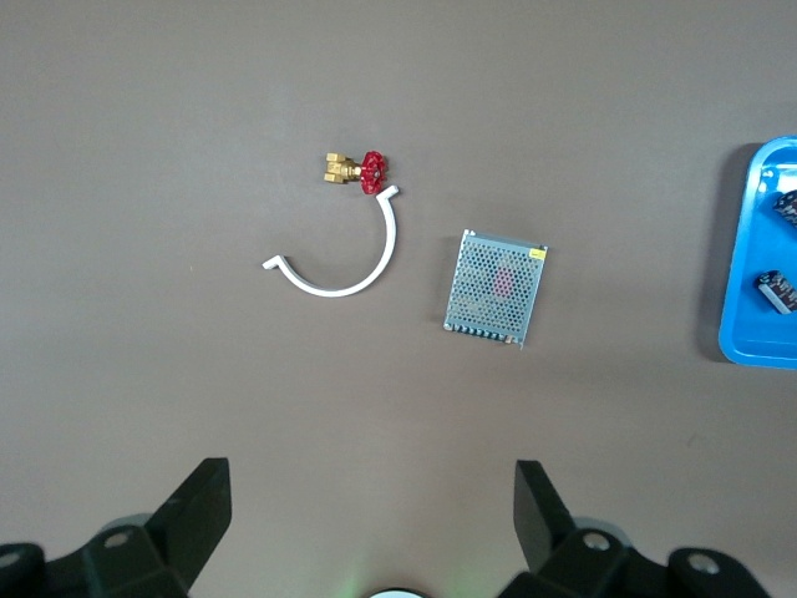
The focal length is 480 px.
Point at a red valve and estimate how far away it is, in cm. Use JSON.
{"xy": [375, 165], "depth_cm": 57.4}
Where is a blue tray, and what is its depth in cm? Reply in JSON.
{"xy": [756, 336], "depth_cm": 59.7}
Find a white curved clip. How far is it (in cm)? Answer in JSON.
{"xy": [278, 262], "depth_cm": 62.0}
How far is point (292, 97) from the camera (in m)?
0.605
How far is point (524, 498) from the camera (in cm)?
13.9
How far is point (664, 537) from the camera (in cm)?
65.4
